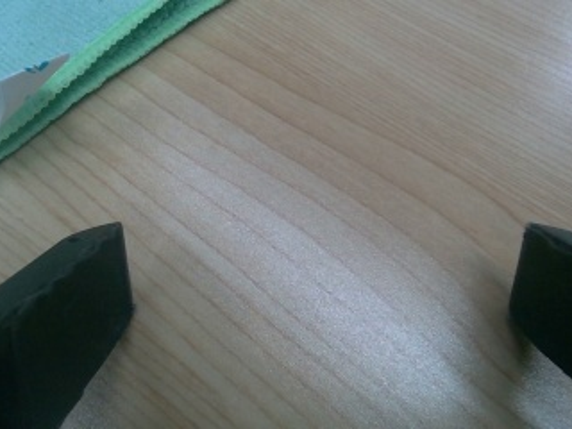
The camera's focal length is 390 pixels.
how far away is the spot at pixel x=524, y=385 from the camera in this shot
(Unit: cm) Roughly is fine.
9
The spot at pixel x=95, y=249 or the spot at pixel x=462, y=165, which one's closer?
spot at pixel x=95, y=249
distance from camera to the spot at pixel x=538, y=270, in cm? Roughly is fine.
8
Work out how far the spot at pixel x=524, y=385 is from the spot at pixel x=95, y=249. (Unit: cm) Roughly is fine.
10
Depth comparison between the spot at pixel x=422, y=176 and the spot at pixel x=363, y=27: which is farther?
spot at pixel x=363, y=27
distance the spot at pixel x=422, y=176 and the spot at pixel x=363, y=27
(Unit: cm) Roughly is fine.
6
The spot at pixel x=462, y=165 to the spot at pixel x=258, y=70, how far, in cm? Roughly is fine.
7
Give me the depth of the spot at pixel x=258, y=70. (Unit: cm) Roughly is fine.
13
